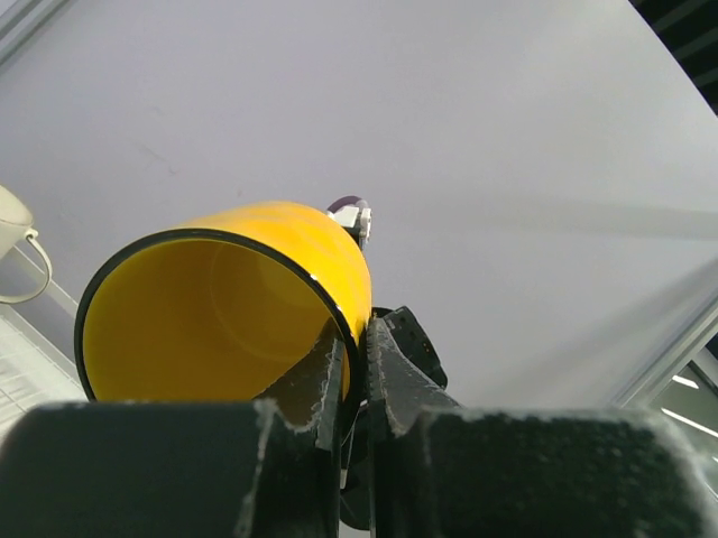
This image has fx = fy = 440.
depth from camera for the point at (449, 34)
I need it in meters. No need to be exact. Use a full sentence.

The z-distance from the camera to the point at (449, 34) is 0.62 m.

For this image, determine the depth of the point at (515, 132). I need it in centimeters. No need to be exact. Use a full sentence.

The point at (515, 132) sits 64 cm from the camera.

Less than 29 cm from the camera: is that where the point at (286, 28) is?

No

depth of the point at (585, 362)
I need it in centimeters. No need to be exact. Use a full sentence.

The range from the camera to the point at (585, 362) is 68 cm.

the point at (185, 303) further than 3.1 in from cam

Yes

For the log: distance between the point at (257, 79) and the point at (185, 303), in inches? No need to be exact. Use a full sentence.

Going straight from the point at (257, 79) to the point at (185, 303) covers 21 in.

